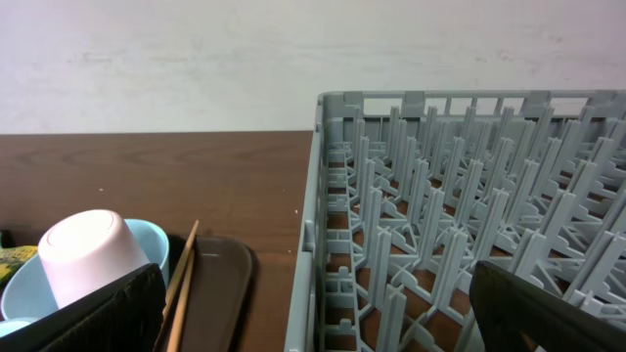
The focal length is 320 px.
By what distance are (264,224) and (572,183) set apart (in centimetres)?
32.6

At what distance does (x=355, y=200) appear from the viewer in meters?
0.39

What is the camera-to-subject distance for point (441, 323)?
0.813 feet

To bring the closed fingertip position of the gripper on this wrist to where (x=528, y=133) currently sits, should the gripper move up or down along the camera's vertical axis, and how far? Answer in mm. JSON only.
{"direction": "up", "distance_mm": 86}

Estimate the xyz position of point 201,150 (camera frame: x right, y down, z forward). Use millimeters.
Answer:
(-190, -43, 558)

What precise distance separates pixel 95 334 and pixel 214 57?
55.9 centimetres

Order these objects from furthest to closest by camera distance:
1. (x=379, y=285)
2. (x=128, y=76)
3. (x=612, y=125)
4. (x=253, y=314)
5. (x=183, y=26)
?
(x=128, y=76), (x=183, y=26), (x=612, y=125), (x=253, y=314), (x=379, y=285)

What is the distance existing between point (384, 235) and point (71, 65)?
2.118ft

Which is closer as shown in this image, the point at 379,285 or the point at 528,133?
the point at 379,285

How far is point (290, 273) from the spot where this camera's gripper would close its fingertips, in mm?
229

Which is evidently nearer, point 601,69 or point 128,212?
point 128,212

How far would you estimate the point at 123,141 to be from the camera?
600 millimetres

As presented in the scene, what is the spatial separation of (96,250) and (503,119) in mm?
477

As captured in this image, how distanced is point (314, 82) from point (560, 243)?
0.42 m

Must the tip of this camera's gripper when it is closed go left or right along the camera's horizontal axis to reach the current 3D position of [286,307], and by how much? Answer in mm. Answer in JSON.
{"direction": "left", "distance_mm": 21}

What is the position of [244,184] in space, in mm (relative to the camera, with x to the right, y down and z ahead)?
(-95, 14, 459)

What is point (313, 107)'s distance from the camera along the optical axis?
59.5 centimetres

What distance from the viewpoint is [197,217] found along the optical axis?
396 mm

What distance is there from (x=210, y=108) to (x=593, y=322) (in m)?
0.62

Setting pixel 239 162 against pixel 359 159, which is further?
pixel 239 162

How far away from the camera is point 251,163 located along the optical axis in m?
0.51

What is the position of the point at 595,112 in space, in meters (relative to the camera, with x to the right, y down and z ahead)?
(0.400, -0.087, 0.441)

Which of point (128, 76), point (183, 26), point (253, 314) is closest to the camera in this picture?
point (253, 314)

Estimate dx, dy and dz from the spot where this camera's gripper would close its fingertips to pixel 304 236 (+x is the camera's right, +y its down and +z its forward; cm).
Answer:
(-0.3, 0.6, 11.4)

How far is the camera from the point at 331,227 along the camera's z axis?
13.97 inches

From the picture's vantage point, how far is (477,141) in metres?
0.44

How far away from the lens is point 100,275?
0.759 feet
